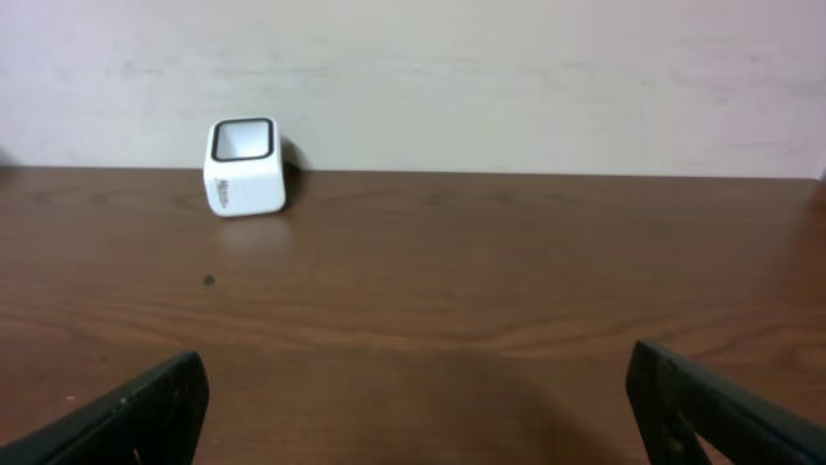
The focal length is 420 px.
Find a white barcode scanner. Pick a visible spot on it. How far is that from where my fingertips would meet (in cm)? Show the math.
Where the fingertips would meet: at (408, 384), depth ≈ 9.5 cm
White barcode scanner: at (241, 163), depth ≈ 47.1 cm
Forward = object depth - fingertip depth = 47.1 - 9.5 = 37.6 cm
Right of the fingertips ≈ -18.8 cm
Down from the fingertips ≈ -11.1 cm
Straight-line distance = sqrt(forward^2 + right^2 + down^2) = sqrt(37.6^2 + (-18.8)^2 + (-11.1)^2) = 43.5 cm
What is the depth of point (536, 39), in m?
0.50
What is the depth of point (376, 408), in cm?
27.5
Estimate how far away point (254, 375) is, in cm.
30.0
